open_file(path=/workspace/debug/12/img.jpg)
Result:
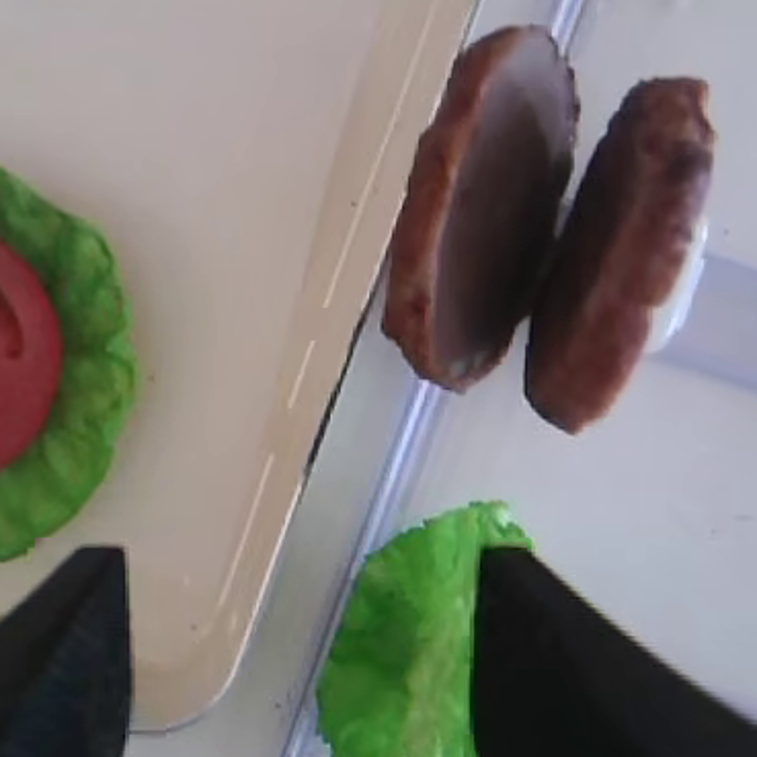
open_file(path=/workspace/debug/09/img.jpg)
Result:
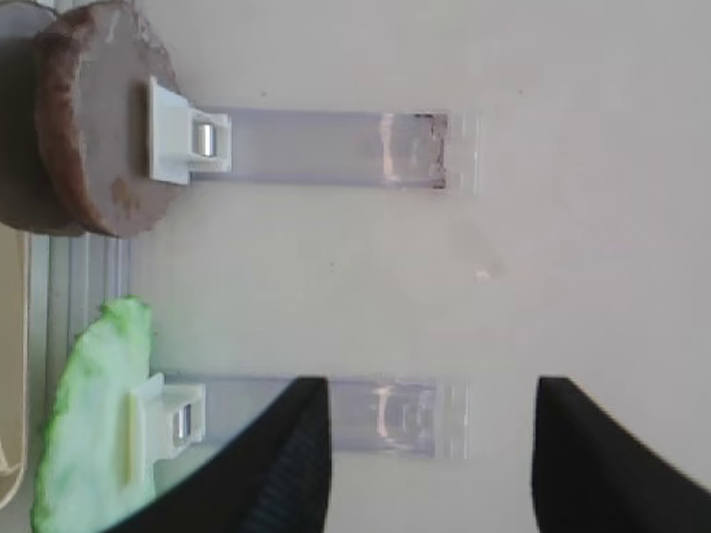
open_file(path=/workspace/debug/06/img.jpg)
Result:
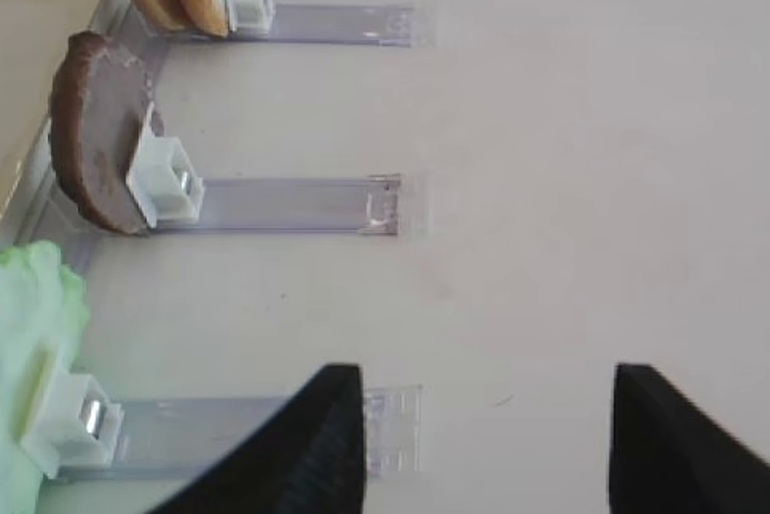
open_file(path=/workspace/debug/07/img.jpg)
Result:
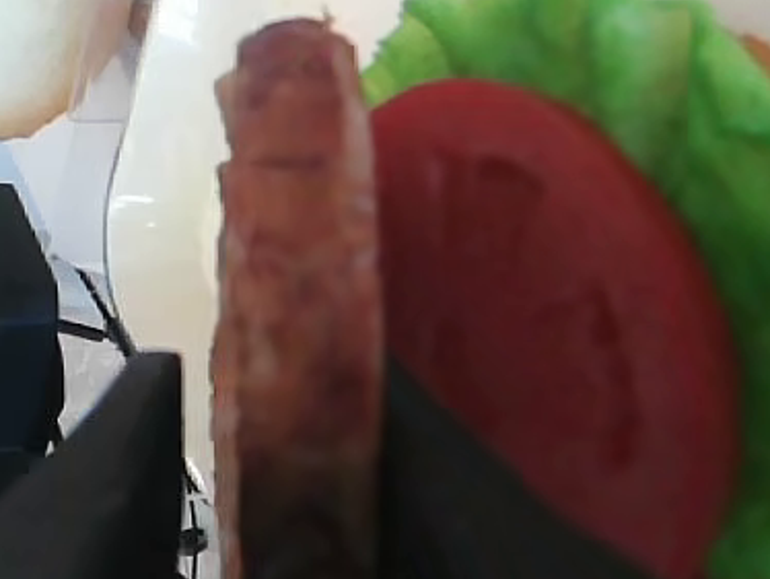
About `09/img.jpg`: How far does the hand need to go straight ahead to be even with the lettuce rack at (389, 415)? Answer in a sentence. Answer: The gripper's remaining advance to be level with the lettuce rack at (389, 415) is 17.0 centimeters.
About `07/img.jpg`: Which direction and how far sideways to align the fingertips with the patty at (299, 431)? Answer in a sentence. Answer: Relative to the jaws, the side-to-side position of the patty at (299, 431) is 0.4 centimeters to the right.
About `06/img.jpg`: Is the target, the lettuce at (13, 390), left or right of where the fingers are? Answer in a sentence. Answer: The lettuce at (13, 390) is positioned to the gripper's left.
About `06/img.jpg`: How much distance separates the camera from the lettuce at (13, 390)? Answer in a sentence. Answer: From where the picture was taken, the lettuce at (13, 390) is about 27.6 centimeters away.
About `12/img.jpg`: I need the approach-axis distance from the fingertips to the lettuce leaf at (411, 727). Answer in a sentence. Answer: The lettuce leaf at (411, 727) lies ahead of the gripper tips, along the gripper axis, by 12.3 centimeters.
